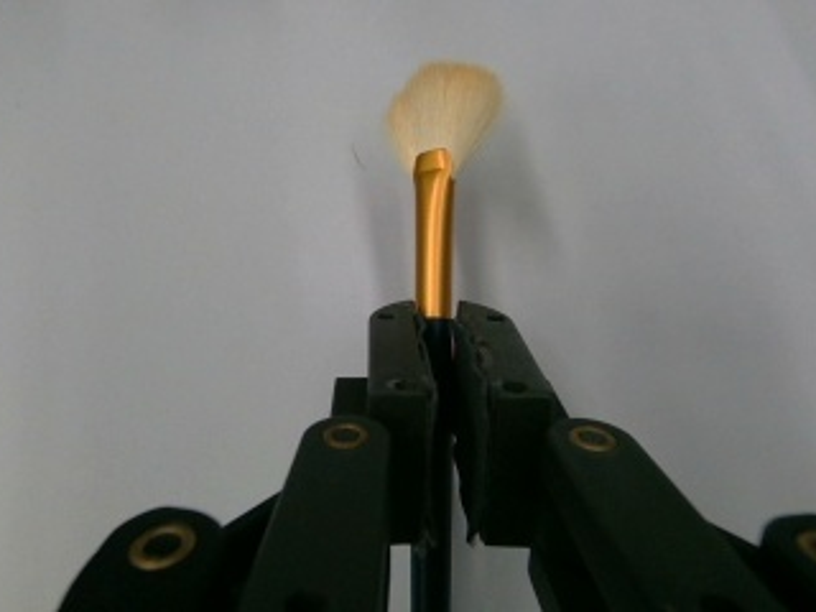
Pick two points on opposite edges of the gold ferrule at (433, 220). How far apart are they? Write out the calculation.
Actual size: about 2.7 cm
Endpoints: (433, 151), (433, 317)
Size in pixels = 317 - 151 = 166 px
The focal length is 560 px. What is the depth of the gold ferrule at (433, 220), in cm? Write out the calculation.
Depth = focal length * actual size / size in pixels = 560 * 2.7 / 166 = 9.1 cm
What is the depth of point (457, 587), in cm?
9.1
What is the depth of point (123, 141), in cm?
15.5
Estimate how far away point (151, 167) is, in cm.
15.1
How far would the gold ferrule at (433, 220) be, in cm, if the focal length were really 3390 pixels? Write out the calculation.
Depth = focal length * actual size / size in pixels = 3390 * 2.7 / 166 = 55.1 cm
